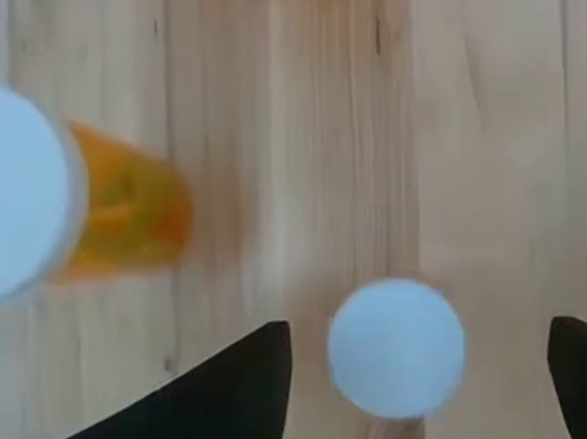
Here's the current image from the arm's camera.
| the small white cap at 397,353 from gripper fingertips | 8 mm |
